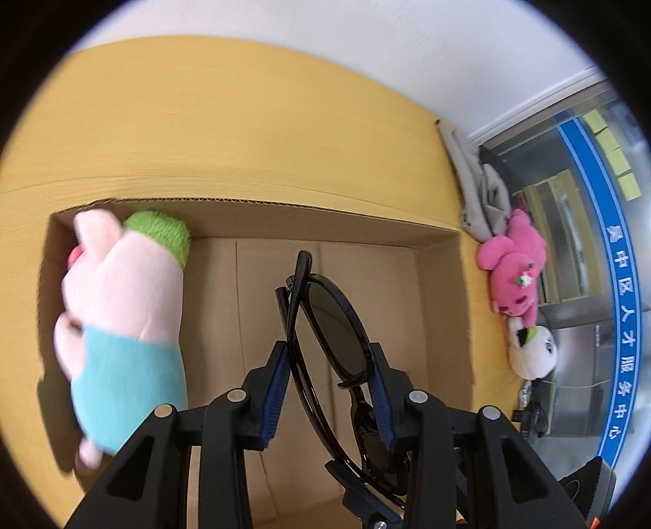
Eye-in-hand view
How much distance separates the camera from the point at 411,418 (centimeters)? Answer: Around 7.3 centimeters.
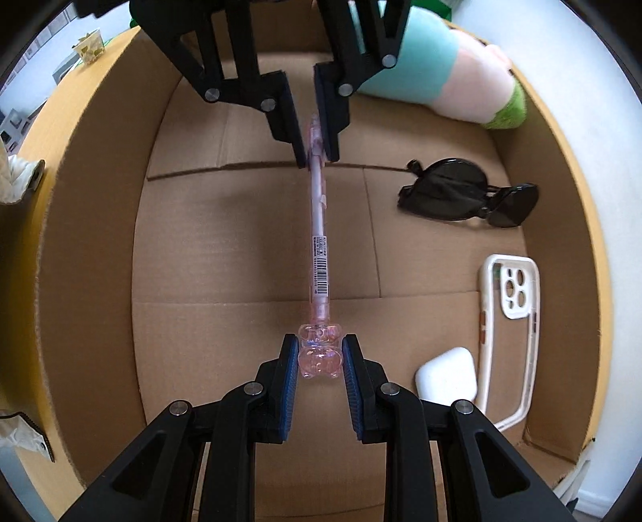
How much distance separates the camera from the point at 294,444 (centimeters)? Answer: Around 14.1 centimeters.
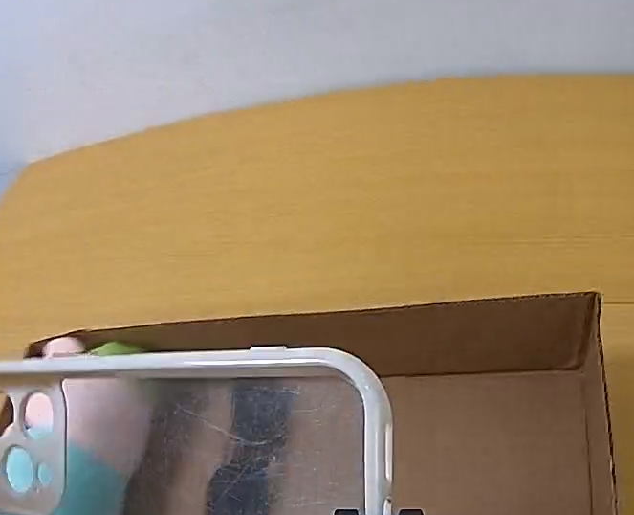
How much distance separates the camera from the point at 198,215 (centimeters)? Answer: Around 64.1 centimeters.
